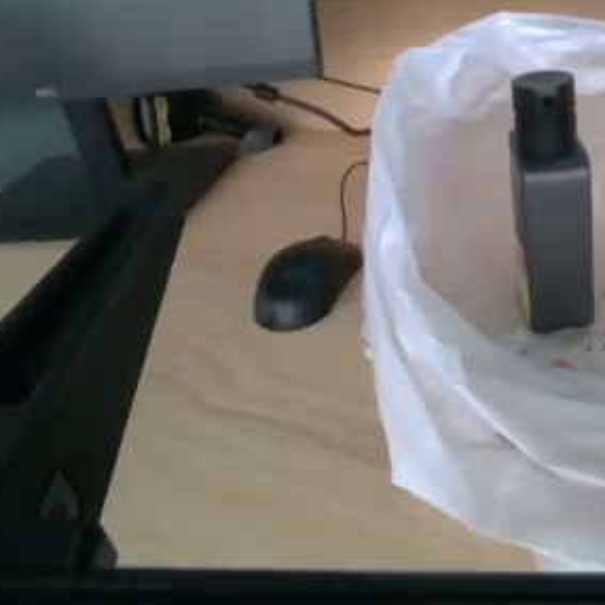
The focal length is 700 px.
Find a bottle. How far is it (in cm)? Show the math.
Position in the image: (548, 214)
Edges: (541, 73), (564, 328)
Size in pixels = √((564 − 541)² + (328 − 73)²) = 256 px
Real size ≈ 13.8 cm
Depth = focal length × real size ÷ size in pixels = 700 × 13.8 ÷ 256 = 37.7 cm
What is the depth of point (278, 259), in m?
0.449
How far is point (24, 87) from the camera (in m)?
0.614
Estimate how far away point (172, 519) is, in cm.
30.4
